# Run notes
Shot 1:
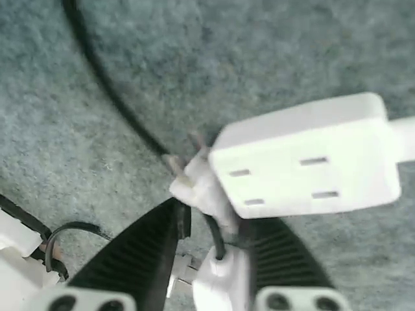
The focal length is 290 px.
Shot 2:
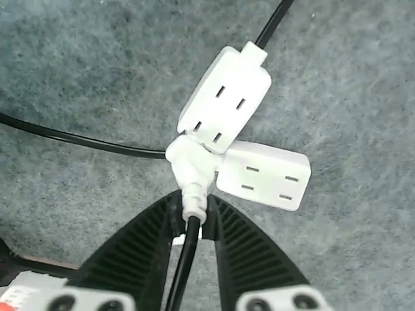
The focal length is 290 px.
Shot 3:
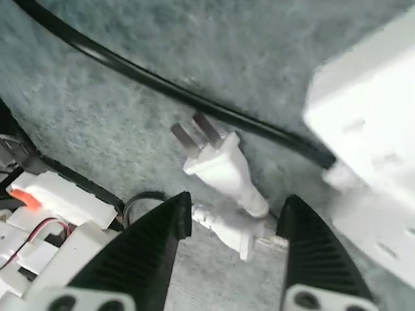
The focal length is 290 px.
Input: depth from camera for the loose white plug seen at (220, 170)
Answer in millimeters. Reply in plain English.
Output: The estimated depth of the loose white plug seen at (220, 170) from the camera is 113 mm.
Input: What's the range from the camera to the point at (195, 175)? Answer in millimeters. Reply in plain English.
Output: The camera is separated from the point at (195, 175) by 141 mm.
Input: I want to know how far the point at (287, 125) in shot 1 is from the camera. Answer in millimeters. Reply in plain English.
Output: The distance between the lens and the point at (287, 125) in shot 1 is 86 mm.
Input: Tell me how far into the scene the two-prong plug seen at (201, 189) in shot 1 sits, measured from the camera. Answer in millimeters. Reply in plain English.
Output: The z-distance from the camera to the two-prong plug seen at (201, 189) in shot 1 is 101 mm.
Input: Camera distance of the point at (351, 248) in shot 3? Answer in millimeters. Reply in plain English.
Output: The camera sees the point at (351, 248) in shot 3 at a depth of 131 mm.
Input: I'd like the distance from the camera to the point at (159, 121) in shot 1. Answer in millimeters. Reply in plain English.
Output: Looking through the camera, the point at (159, 121) in shot 1 is about 112 mm away.
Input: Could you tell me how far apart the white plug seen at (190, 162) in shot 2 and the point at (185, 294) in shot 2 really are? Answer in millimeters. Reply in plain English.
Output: The distance of the white plug seen at (190, 162) in shot 2 from the point at (185, 294) in shot 2 is about 156 mm.
